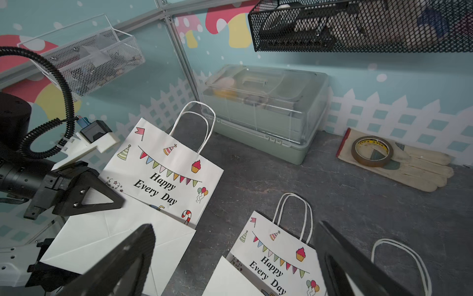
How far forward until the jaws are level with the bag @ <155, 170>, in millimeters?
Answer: approx. 204mm
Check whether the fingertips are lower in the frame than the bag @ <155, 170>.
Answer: yes
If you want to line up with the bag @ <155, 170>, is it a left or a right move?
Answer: left
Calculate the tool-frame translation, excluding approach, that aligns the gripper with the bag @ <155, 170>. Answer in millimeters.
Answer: 154mm to the left and 100mm down
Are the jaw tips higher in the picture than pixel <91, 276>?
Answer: yes
